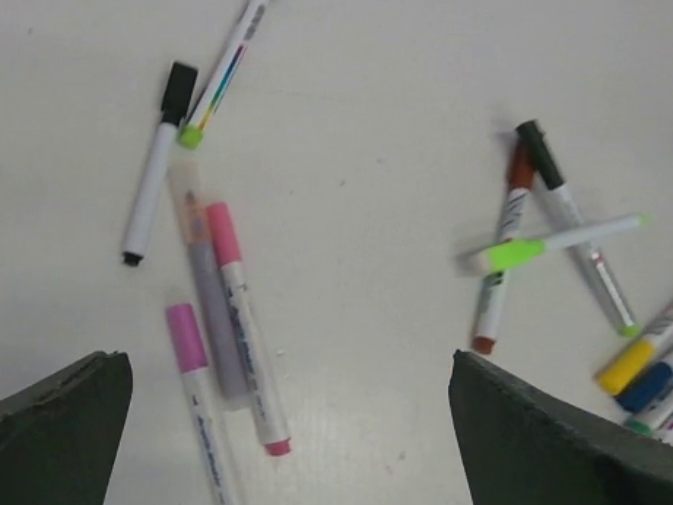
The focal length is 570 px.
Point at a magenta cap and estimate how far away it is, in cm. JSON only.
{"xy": [183, 320], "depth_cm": 26.1}
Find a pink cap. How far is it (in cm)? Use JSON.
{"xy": [218, 213], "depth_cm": 27.4}
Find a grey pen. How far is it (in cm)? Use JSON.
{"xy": [591, 260], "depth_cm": 33.0}
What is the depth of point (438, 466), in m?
0.292
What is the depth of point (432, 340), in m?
0.304
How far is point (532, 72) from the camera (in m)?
0.358
